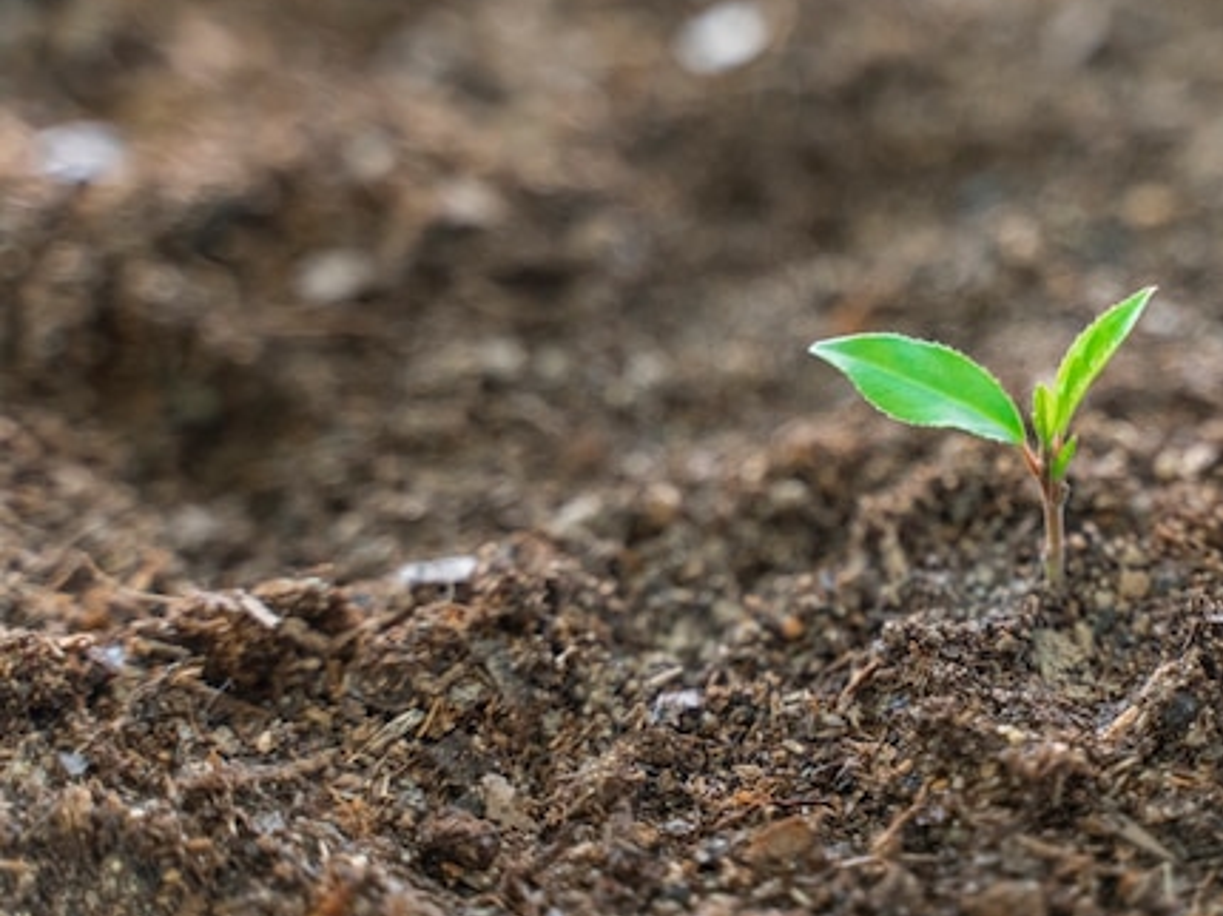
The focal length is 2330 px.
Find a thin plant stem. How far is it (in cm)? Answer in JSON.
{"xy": [1050, 513], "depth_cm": 26.9}
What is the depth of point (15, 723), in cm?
26.0
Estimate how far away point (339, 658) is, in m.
0.277
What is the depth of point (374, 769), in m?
0.264
